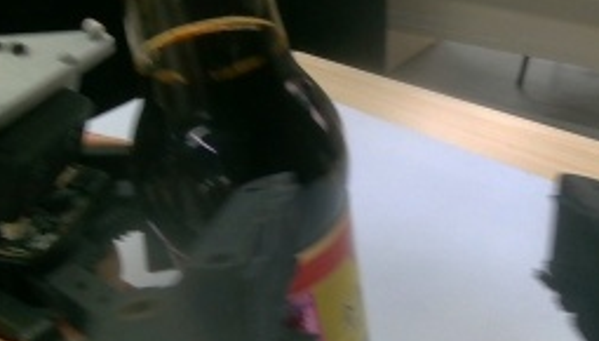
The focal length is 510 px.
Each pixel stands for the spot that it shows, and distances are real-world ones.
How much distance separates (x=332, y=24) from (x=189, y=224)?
4.193 ft

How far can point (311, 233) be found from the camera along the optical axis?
0.151 m

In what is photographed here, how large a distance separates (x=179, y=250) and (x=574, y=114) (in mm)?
1742

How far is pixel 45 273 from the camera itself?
0.173 meters

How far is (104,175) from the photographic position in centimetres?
20.4

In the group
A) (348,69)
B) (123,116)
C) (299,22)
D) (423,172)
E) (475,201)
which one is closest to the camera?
(475,201)

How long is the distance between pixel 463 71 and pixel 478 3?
57.0 centimetres

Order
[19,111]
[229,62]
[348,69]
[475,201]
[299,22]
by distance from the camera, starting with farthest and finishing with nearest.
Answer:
[299,22] → [348,69] → [475,201] → [19,111] → [229,62]

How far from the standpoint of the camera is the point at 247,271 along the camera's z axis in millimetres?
72

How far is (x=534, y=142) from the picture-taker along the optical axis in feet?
1.404

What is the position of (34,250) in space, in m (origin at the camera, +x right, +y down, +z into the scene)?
(-0.081, 0.025, 0.172)

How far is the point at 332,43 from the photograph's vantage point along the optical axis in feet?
4.485

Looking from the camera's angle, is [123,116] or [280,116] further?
[123,116]

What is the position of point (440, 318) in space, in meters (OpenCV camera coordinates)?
(0.079, 0.083, 0.276)

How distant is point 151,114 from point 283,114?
35mm

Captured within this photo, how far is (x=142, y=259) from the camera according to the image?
0.364m

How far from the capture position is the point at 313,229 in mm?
150

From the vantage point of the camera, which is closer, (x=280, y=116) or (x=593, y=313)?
(x=593, y=313)

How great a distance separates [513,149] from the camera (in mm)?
425

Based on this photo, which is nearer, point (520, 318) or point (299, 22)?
point (520, 318)

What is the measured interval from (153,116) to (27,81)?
40mm

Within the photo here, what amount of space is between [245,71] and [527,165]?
13.32 inches

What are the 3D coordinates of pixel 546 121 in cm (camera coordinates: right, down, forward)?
(82.4, -16.6, 161.1)
